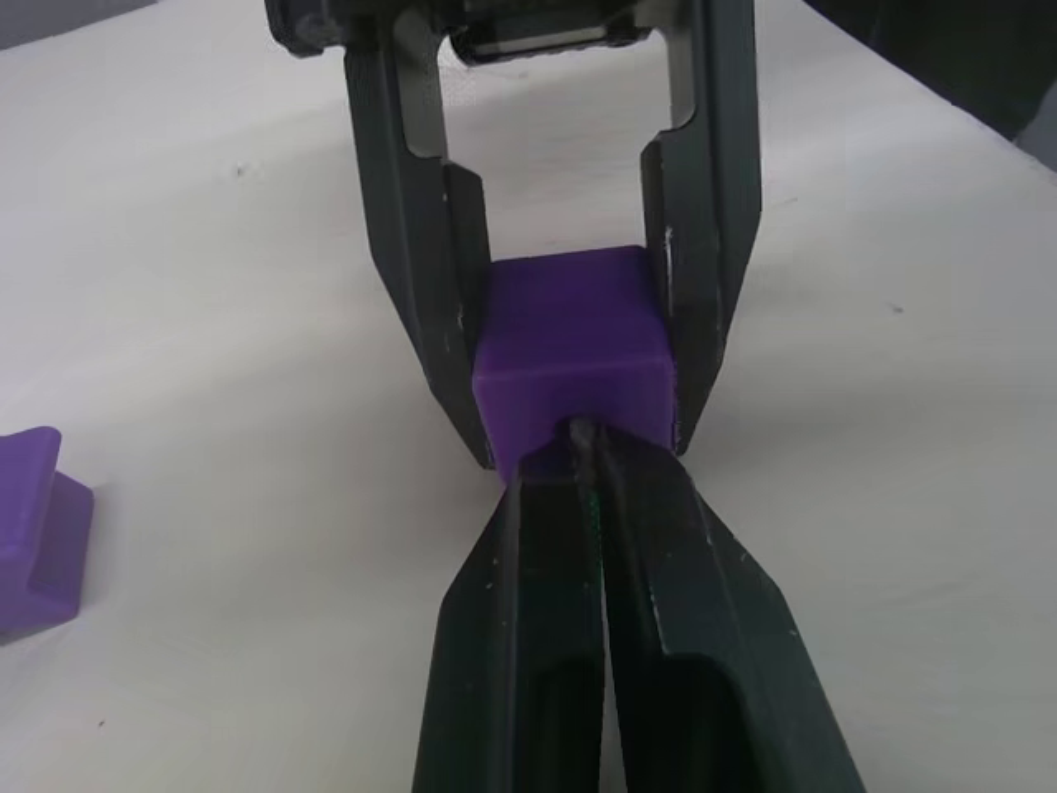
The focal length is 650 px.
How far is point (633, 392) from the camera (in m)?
0.092
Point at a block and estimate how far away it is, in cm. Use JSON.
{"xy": [573, 339], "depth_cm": 9.4}
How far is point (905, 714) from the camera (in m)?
0.082
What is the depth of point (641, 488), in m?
0.072
